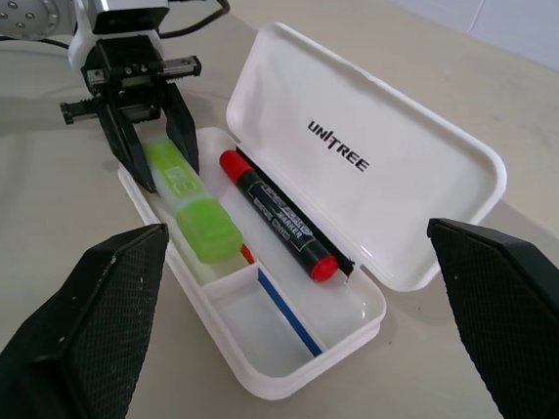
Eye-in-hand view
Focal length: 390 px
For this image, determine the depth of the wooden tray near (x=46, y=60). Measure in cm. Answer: The camera can't see the wooden tray from here.
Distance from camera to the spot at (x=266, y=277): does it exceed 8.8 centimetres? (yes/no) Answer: Yes
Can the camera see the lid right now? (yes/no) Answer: Yes
